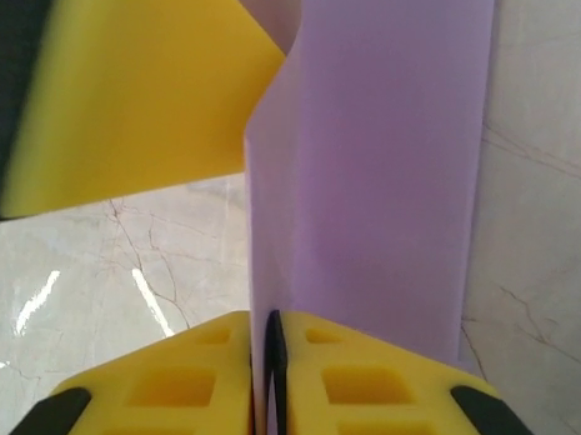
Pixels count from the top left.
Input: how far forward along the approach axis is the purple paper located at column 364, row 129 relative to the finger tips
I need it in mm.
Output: Approximately 37 millimeters.
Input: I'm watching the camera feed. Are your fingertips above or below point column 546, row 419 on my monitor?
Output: The fingertips appear above point column 546, row 419 in the image.
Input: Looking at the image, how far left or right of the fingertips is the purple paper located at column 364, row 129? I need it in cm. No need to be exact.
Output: Approximately 2 centimeters right.
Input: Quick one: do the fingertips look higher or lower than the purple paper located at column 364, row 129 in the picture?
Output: In the picture, the fingertips appear lower than the purple paper located at column 364, row 129.
